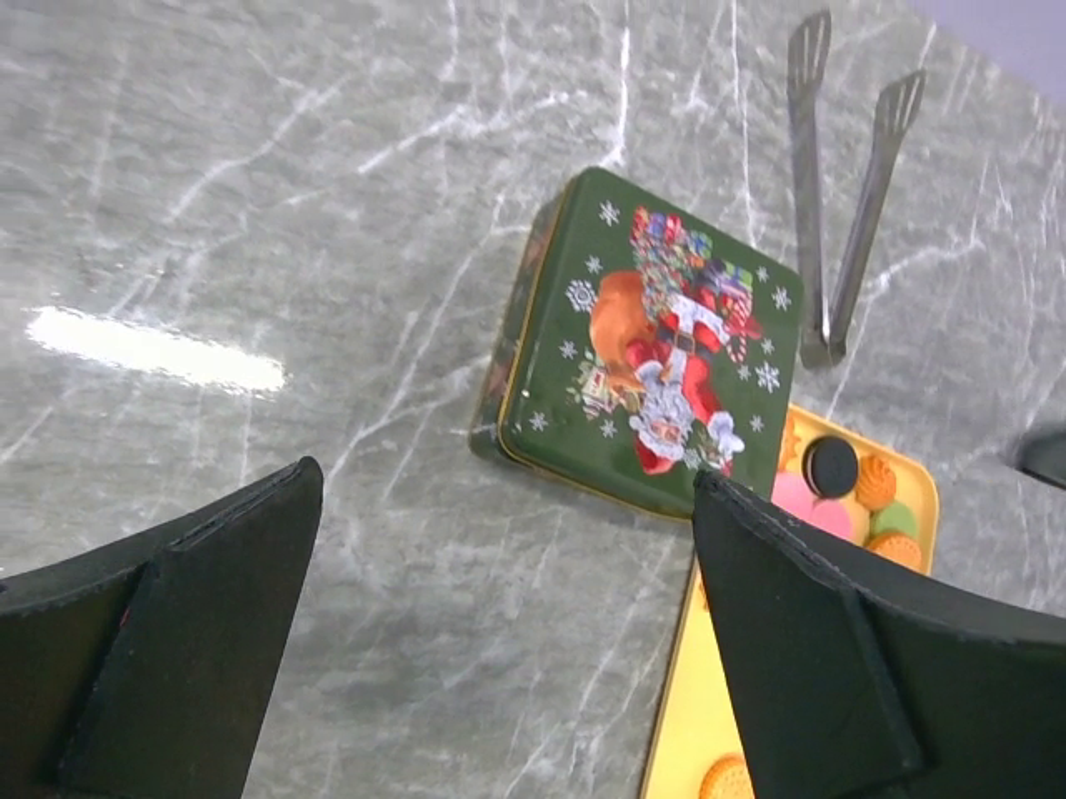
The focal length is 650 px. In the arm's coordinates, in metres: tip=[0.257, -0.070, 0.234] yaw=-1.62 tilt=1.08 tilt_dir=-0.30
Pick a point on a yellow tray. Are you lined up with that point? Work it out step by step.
Yellow tray: pixel (697, 733)
Going straight down, the gripper lands at: (342, 488)
Offset right in the image: about 0.233 m
Offset up in the image: about -0.155 m
Image right, in the arm's axes = (cos(yaw), sin(yaw)) = (cos(-1.62), sin(-1.62)) = (-0.049, -0.999)
Image up, in the arm's axes = (-sin(yaw), cos(yaw)) = (0.999, -0.049)
Move = offset right * image right + offset up * image up = 0.233 * (-0.049, -0.999) + (-0.155) * (0.999, -0.049) = (-0.166, -0.225) m
Target = tip + move = (0.257, -0.070) + (-0.166, -0.225) = (0.091, -0.295) m
Distance to move = sqrt((-0.166)^2 + (-0.225)^2) = 0.280 m
Lined up (within 0.02 m)? 0.280 >= 0.02, so no
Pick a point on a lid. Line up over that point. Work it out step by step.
Lid: pixel (653, 370)
Going straight down, the gripper lands at: (342, 488)
Offset right in the image: about 0.151 m
Offset up in the image: about 0.067 m
Image right, in the arm's axes = (cos(yaw), sin(yaw)) = (cos(-1.62), sin(-1.62)) = (-0.049, -0.999)
Image up, in the arm's axes = (-sin(yaw), cos(yaw)) = (0.999, -0.049)
Move = offset right * image right + offset up * image up = 0.151 * (-0.049, -0.999) + 0.067 * (0.999, -0.049) = (0.060, -0.154) m
Target = tip + move = (0.257, -0.070) + (0.060, -0.154) = (0.317, -0.224) m
Distance to move = sqrt(0.060^2 + (-0.154)^2) = 0.165 m
Already lined up (within 0.02 m)? 0.165 >= 0.02, so no
